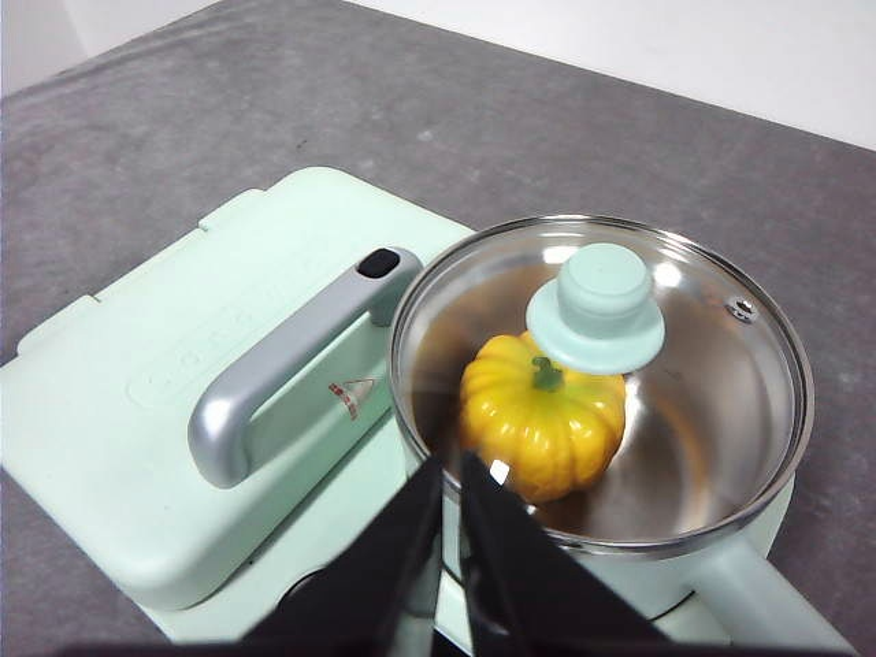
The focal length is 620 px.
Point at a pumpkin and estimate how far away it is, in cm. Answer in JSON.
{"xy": [537, 416], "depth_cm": 27.0}
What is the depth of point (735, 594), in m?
0.206
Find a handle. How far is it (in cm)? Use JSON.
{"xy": [372, 286], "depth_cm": 29.4}
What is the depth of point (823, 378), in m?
0.402
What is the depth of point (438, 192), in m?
0.549
